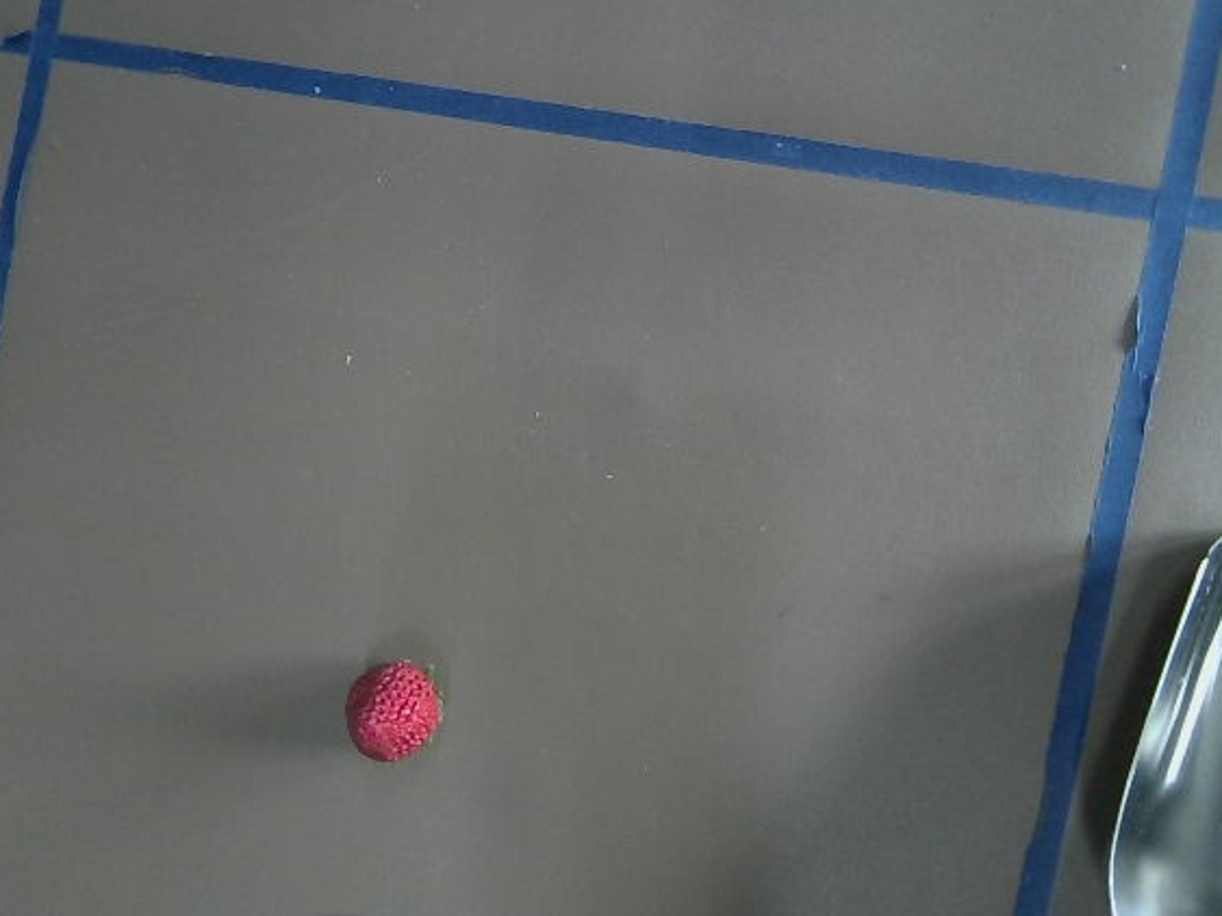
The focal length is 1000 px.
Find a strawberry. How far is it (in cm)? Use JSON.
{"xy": [393, 700], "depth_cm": 32.3}
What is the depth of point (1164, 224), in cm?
31.0
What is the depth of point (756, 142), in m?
0.33
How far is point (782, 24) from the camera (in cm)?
33.2
